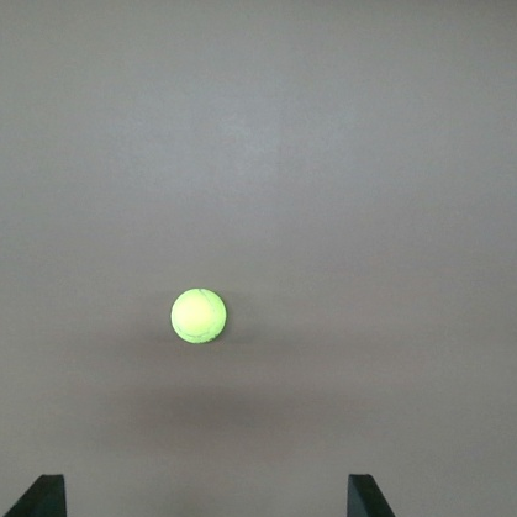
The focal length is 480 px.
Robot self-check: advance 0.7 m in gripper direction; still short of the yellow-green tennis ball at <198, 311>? no
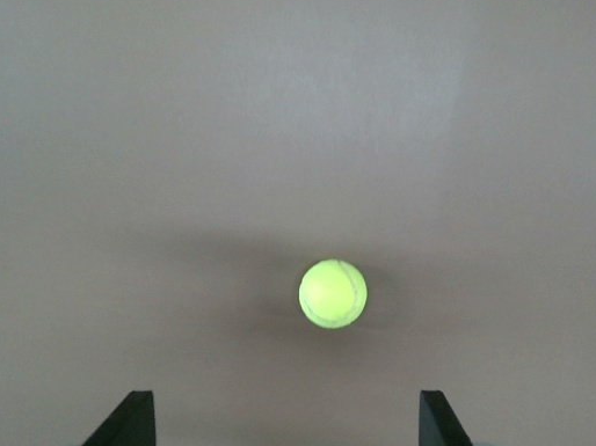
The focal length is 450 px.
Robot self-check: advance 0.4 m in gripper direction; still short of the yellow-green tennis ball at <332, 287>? no
